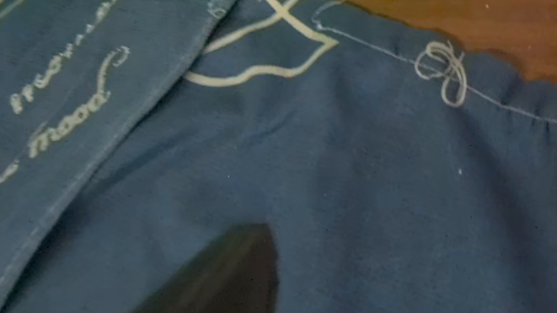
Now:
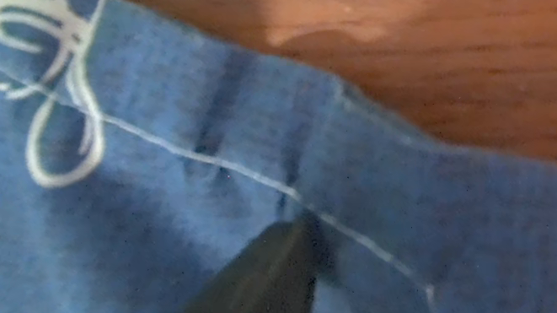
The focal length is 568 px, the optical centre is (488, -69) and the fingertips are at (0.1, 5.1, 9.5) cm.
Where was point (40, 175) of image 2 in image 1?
[446, 100]
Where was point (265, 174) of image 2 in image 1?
[528, 112]
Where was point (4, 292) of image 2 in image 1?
[417, 148]
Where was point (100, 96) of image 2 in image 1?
[467, 79]
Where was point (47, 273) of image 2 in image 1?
[442, 138]
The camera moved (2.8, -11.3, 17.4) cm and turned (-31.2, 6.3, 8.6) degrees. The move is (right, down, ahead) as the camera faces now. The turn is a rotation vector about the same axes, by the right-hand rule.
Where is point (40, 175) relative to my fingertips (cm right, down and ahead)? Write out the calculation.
In image 1: (446, 100)
Lens distortion: small
With the camera's turn undone = (446, 100) rotated by (31.2, -6.3, -8.6) degrees = (384, -207)
Shift in y = -207 − 175 = -382 px
Pixels from centre = -207 − (-69) = -138 px
Depth = (focal length × move down − pixels from centre × move ahead) / shift = (568 × (-11.3) − (-138) × 17.4) / (-382) = (-6418.4 − (-2401.2)) / (-382) = -4017.2 / (-382) = 10.5 cm
Right of the camera ≈ -8.3 cm
Down from the camera ≈ 4.2 cm
Offset = (right, down, depth) − fingertips = (-8.3, 4.2, 10.5) − (0.1, 5.1, 9.5) = (-8.4, -0.9, 1.0) cm
Is that point where the fingertips would close? no
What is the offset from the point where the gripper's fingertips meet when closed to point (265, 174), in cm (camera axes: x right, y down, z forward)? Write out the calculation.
In image 1: (528, 112)
Lens distortion: small
With the camera's turn undone = (528, 112) rotated by (31.2, -6.3, -8.6) degrees = (467, -208)
Shift in y = -208 − 174 = -382 px
Pixels from centre = -208 − (-69) = -139 px
Depth = (focal length × move down − pixels from centre × move ahead) / shift = (568 × (-11.3) − (-139) × 17.4) / (-382) = (-6418.4 − (-2418.6)) / (-382) = -3999.8 / (-382) = 10.5 cm
Right of the camera ≈ -4.1 cm
Down from the camera ≈ 4.2 cm
Offset = (right, down, depth) − fingertips = (-4.1, 4.2, 10.5) − (0.1, 5.1, 9.5) = (-4.2, -0.9, 1.0) cm
Is that point where the fingertips would close? maybe
